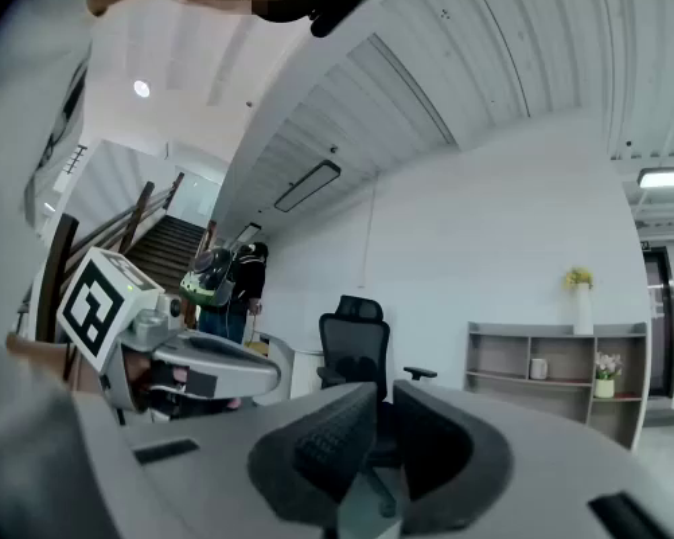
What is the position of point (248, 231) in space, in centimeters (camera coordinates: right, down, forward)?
(-166.1, -70.0, 373.5)

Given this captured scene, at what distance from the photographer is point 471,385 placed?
86.3cm

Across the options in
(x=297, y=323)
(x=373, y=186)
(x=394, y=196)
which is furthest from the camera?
(x=297, y=323)

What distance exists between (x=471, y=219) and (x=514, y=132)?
84.9 centimetres

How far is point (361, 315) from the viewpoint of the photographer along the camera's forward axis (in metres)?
1.415

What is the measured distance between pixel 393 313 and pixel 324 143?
5.863 ft

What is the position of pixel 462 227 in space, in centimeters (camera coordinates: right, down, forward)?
(84.3, -29.9, 120.5)

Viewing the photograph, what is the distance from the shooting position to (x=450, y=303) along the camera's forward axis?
113.1 centimetres

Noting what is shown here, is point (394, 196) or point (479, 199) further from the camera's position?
point (394, 196)

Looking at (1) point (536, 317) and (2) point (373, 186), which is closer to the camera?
(1) point (536, 317)

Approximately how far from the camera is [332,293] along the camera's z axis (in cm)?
216.1

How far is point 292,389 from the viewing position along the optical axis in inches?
55.70

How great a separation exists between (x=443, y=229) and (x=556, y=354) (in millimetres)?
1069

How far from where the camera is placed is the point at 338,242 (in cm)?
237.2

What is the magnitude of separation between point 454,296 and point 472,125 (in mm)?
1443

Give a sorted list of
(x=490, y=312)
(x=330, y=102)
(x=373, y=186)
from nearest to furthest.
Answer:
(x=490, y=312), (x=330, y=102), (x=373, y=186)

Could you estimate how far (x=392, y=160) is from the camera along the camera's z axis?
1.946 meters

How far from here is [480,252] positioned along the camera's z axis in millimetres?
1058

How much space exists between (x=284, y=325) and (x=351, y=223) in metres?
1.733

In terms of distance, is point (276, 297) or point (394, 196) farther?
point (276, 297)

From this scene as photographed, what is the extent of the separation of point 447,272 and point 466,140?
112.6 cm

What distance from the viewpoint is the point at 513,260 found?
0.885m

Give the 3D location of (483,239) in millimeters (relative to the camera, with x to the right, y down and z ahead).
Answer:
(909, -201, 1060)
